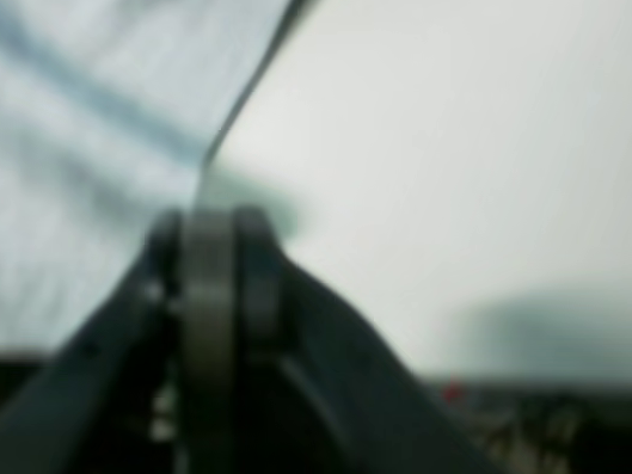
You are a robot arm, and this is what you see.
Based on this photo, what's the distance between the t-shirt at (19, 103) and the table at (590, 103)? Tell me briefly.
Close to 0.155 m.

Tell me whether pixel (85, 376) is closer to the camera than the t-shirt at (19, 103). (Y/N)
Y

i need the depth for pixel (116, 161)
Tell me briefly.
Looks like 0.185 m.

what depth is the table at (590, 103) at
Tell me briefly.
Somewhere near 0.175 m.

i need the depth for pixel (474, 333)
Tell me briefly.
Somewhere near 0.176 m.

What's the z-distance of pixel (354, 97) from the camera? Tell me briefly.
Roughly 0.183 m from the viewpoint.

